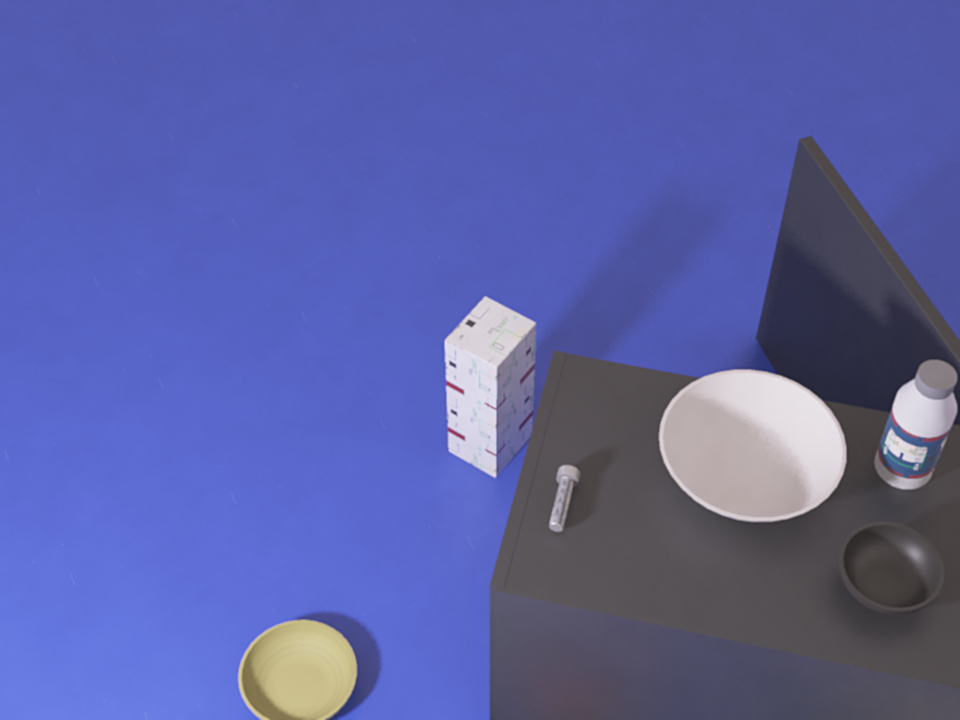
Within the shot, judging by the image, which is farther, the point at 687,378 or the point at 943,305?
the point at 943,305

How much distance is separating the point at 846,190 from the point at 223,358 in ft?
2.427

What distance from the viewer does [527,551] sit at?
1.212m

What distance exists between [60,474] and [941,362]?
37.94 inches

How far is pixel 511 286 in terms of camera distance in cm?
182.4

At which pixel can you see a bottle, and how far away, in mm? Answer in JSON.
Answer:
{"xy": [918, 426], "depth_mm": 1183}

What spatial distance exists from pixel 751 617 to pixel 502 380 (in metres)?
0.439

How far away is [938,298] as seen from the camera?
180.9 centimetres

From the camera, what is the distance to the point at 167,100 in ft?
6.692

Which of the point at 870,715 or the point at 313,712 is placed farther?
the point at 313,712

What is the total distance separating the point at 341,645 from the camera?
149.3 centimetres

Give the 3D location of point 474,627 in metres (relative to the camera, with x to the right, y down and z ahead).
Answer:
(-0.006, 0.274, 1.531)

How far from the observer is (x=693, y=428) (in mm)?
1272

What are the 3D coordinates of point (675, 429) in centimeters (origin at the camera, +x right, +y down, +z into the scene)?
(16.5, 5.9, 125.8)

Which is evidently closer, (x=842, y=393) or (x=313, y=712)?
(x=313, y=712)

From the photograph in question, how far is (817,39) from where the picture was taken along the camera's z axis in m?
2.115

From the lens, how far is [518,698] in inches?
52.22

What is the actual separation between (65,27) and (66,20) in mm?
16
